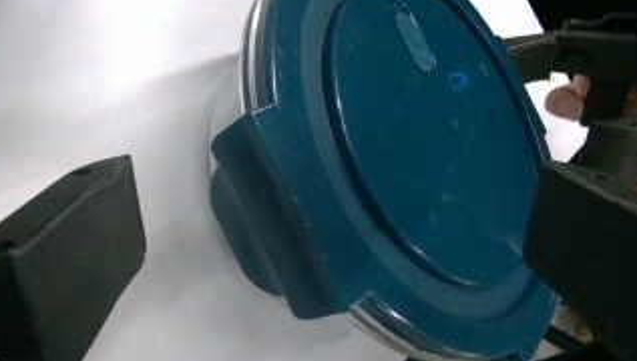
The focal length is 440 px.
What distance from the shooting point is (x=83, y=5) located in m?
0.15

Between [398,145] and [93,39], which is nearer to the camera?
[398,145]

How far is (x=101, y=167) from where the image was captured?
0.285 feet

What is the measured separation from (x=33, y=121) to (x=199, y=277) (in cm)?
7.2

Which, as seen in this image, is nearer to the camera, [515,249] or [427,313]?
[427,313]

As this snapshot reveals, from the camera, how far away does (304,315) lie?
101 millimetres

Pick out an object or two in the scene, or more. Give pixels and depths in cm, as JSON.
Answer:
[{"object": "lid", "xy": [422, 139], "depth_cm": 13.3}]

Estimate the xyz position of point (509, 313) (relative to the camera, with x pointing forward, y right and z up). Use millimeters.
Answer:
(135, 59, -41)

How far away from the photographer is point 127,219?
0.298ft

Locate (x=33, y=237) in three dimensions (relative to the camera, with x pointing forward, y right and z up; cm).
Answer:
(6.1, -4.1, -0.8)

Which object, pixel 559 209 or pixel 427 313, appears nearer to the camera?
pixel 559 209

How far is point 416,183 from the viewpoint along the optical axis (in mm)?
124

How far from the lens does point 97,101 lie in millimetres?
144

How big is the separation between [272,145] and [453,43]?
100mm

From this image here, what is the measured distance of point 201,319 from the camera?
145mm

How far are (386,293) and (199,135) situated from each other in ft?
0.32

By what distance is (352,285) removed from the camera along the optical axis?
3.91 inches

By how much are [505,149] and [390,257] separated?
0.08 m
